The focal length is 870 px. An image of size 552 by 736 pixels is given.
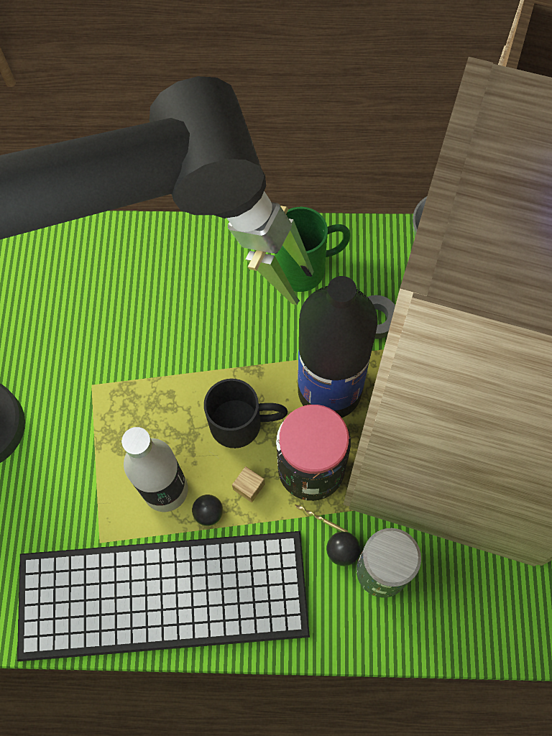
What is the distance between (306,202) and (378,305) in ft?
3.715

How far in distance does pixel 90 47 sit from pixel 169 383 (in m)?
1.642

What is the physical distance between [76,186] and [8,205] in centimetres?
6.3

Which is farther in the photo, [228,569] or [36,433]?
[36,433]

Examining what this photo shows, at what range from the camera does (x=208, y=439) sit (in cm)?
116.7

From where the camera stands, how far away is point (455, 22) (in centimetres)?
249.6

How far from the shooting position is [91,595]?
42.53 inches

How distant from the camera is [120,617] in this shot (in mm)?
1070

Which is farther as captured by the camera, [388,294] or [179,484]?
[388,294]

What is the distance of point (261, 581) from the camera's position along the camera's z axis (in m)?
1.083

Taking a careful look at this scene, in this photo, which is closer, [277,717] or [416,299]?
[416,299]

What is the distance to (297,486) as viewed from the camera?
1070mm

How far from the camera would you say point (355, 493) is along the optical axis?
3.415ft

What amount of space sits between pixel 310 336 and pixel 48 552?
0.449 m

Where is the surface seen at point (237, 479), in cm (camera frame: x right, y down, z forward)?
(-4.9, 14.4, 111.6)

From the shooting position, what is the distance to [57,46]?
8.169ft

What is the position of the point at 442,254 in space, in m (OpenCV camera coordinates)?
(0.104, -0.071, 0.545)
